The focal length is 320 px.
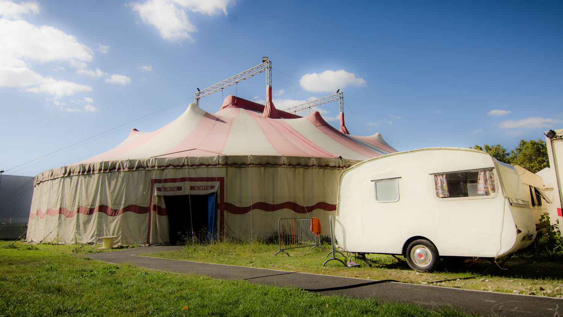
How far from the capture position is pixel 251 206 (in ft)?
41.4

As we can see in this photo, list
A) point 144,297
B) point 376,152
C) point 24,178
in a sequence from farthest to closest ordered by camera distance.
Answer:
point 24,178 → point 376,152 → point 144,297

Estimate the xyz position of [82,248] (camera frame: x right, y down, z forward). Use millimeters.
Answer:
(-7199, 3243, 11719)

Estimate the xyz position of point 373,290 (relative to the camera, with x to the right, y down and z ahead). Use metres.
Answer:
(1.34, 1.94, 4.74)

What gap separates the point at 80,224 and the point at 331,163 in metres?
10.8

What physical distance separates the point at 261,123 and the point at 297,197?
563 cm

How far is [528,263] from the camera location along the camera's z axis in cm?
714

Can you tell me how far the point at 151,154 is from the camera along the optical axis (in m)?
14.1

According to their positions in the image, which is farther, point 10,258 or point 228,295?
point 10,258

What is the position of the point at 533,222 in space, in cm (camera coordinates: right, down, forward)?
(524, 133, 673)

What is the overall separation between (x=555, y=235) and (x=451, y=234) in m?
4.21

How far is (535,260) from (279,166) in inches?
331

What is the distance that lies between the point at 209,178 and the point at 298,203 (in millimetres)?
3719

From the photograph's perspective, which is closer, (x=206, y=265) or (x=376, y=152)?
(x=206, y=265)

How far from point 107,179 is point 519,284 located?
45.5 ft

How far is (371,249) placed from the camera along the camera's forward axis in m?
6.89

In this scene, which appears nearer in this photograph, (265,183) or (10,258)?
(10,258)

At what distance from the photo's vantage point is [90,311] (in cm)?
359

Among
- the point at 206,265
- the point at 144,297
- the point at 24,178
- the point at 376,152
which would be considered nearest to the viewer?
the point at 144,297

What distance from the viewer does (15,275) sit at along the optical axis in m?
5.31

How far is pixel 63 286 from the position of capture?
4.60 meters

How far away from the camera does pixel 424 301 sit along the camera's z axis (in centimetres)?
412

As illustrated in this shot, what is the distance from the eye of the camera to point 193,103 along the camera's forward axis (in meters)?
17.7
